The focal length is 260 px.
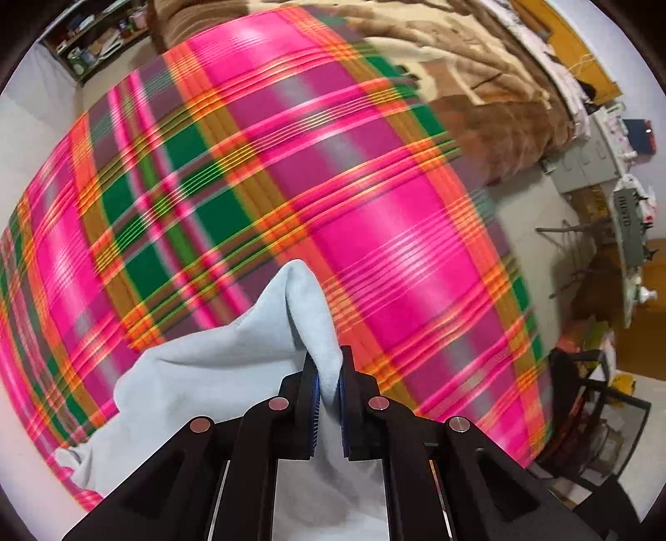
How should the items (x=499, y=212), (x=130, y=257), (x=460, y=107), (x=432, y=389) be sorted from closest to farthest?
(x=130, y=257) < (x=432, y=389) < (x=460, y=107) < (x=499, y=212)

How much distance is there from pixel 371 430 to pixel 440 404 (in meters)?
0.206

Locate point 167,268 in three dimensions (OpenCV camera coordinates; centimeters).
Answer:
(-14.5, -1.6, 19.3)

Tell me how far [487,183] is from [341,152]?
58.6 cm

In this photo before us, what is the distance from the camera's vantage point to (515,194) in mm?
1065

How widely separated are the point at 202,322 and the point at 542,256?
1.631m

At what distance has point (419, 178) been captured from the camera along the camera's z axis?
0.226 m

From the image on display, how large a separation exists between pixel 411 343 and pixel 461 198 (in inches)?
6.23

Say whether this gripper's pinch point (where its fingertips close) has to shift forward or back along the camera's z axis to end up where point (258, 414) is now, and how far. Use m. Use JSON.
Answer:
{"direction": "back", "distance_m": 0.054}

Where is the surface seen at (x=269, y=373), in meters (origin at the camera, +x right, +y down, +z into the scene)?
(-0.039, 0.055, 0.152)

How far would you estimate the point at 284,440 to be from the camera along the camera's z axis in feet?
0.231

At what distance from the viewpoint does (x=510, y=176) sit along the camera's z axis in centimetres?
62.4

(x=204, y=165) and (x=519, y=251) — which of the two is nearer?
(x=204, y=165)

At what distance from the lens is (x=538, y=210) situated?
111.0cm

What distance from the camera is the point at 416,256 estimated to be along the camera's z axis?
0.745 ft

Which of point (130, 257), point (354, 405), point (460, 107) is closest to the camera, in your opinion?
point (354, 405)

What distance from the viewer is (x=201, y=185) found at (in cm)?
19.5

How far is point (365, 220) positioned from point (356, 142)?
0.079 metres

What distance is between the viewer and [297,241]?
0.689 ft

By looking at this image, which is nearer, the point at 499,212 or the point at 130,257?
the point at 130,257

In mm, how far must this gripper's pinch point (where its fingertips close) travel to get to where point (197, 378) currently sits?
99

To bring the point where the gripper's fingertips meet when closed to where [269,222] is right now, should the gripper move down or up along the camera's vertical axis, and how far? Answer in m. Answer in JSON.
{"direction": "up", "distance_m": 0.088}

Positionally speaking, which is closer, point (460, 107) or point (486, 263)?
point (486, 263)

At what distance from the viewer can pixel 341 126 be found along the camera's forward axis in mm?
212

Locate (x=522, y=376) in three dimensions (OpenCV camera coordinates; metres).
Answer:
(0.254, 0.121, 0.259)

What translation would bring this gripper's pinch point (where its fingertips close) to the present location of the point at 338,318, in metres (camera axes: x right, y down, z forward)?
(0.005, -0.007, 0.087)
